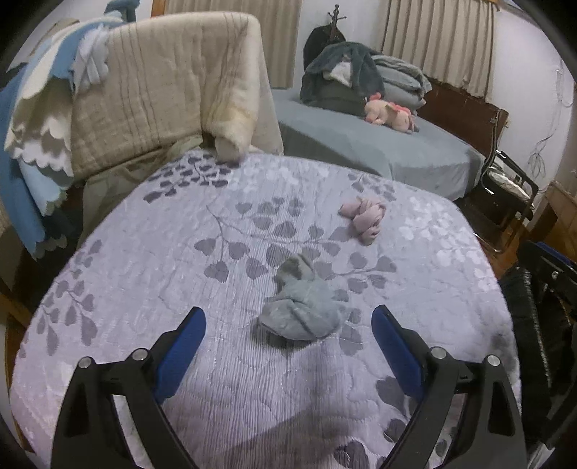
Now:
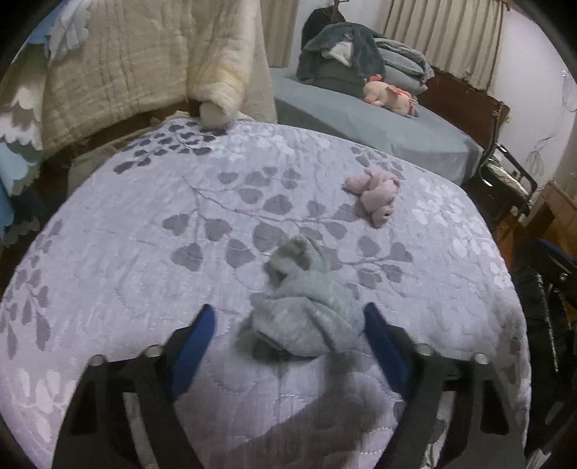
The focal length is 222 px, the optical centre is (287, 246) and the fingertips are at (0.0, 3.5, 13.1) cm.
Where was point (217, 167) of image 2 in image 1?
[234, 198]
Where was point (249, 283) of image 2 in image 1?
[264, 290]
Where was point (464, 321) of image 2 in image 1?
[444, 319]
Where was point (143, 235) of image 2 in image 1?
[179, 255]
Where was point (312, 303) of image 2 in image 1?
[294, 302]
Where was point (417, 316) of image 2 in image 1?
[398, 315]
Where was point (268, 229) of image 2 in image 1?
[277, 250]
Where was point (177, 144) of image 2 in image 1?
[197, 177]
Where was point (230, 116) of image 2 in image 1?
[242, 151]
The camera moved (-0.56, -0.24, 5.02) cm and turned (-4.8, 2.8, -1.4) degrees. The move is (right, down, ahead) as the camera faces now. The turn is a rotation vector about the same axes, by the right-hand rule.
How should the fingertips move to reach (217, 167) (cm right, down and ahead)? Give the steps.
In image 1: (234, 198)
Lens distortion: small
Corrected for the turn = (234, 198) rotated by (4.8, -2.8, 1.4) degrees = (223, 176)
Disparity in y = 176 − 167 = 9 px, too small to triangulate
Estimated depth ≈ 21.7 cm
Right of the camera ≈ -7.5 cm
Down from the camera ≈ -8.4 cm
From the fingertips = (right, down, depth) − fingertips = (-7.5, -8.4, 21.7) − (0.0, 3.5, 13.1) = (-7.5, -11.9, 8.6) cm
Would the fingertips close on that exact spot? no
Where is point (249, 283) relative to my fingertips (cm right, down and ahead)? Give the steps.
In image 1: (264, 290)
Lens distortion: too large to triangulate
Estimated depth ≈ 13.9 cm
Right of the camera = (x − centre x) × depth ÷ focal length = (249 − 287) × 13.9 ÷ 222 = -2.4 cm
Down from the camera = (y − centre y) × depth ÷ focal length = (283 − 246) × 13.9 ÷ 222 = 2.3 cm
From the fingertips = (right, down, depth) − fingertips = (-2.4, 2.3, 13.9) − (0.0, 3.5, 13.1) = (-2.4, -1.2, 0.8) cm
Would the fingertips close on that exact spot? maybe
